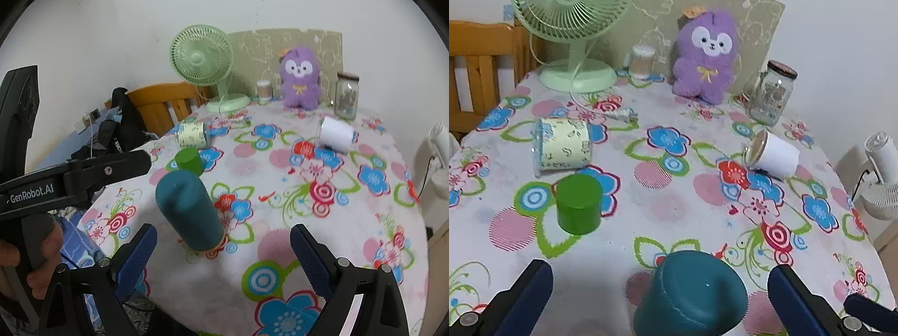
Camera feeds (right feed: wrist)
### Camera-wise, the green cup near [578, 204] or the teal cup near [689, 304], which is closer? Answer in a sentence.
Of the green cup near [578, 204] and the teal cup near [689, 304], the lower depth value goes to the teal cup.

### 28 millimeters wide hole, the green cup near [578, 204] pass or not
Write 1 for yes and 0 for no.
0

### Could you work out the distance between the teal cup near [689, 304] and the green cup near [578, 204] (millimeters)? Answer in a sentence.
Going straight from the teal cup near [689, 304] to the green cup near [578, 204] covers 159 millimeters.

